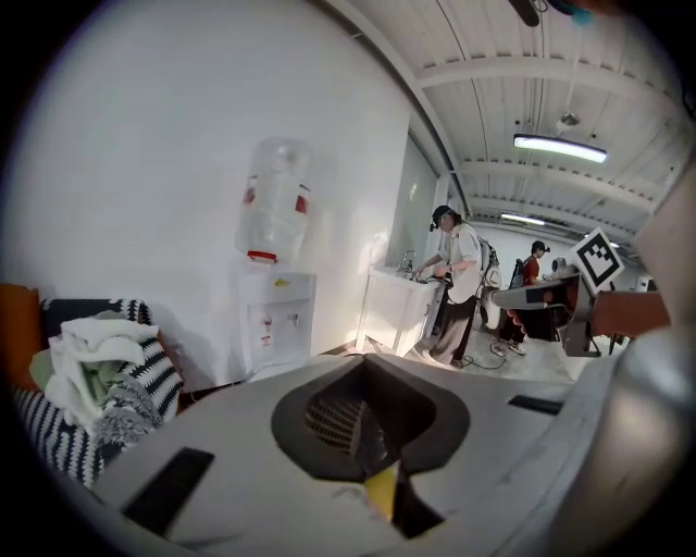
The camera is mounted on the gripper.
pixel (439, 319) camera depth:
80.2 in
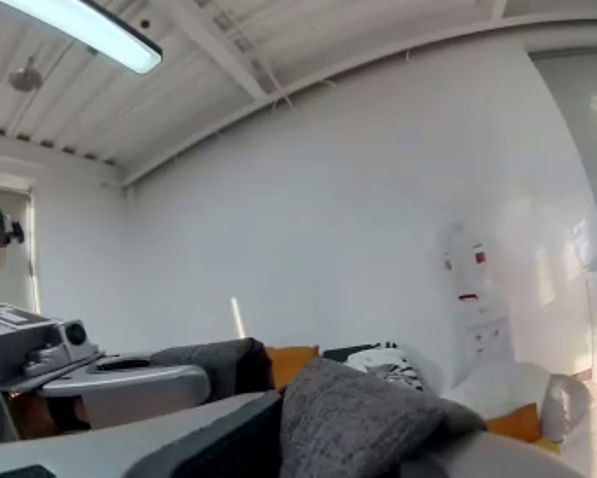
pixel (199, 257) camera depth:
89.9 in
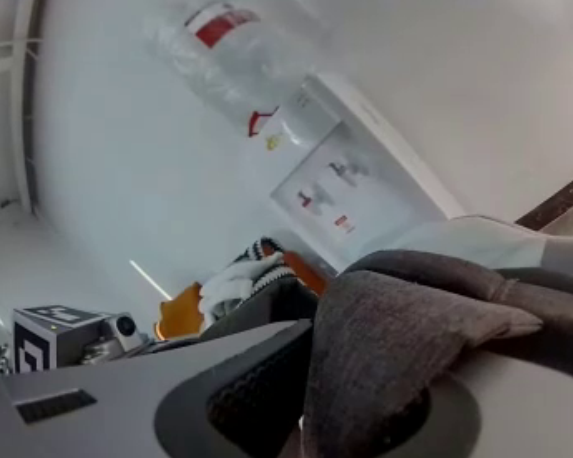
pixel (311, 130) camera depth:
17.6 in
